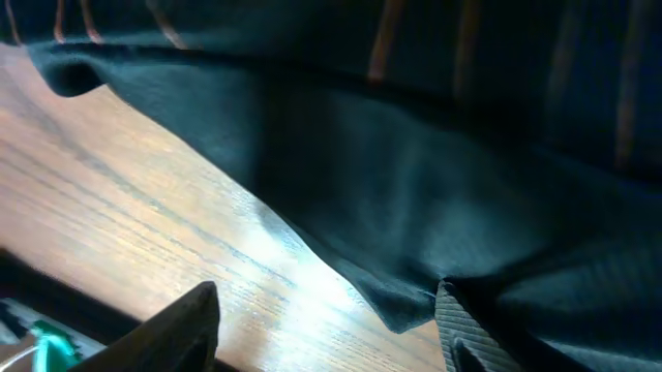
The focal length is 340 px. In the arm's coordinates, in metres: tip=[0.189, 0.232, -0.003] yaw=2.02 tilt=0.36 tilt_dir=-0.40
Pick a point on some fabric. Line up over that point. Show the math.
Fabric: at (435, 127)
Where the gripper would land: (340, 265)
Offset right in the image ≈ 0.019 m
Offset up in the image ≈ 0.054 m
Image right, in the arm's axes = (cos(yaw), sin(yaw)) = (cos(2.02), sin(2.02)) = (-0.434, 0.901)
Image up, in the arm's axes = (-sin(yaw), cos(yaw)) = (-0.901, -0.434)
Move = offset right · image right + offset up · image up = 0.019 · (-0.434, 0.901) + 0.054 · (-0.901, -0.434) = (-0.057, -0.006) m
Goal = tip + move = (0.189, 0.232) + (-0.057, -0.006) = (0.132, 0.226) m
Length of the move = √((-0.057)² + (-0.006)²) = 0.057 m
Lined up already (within 0.02 m)? 0.057 ≥ 0.02, so no
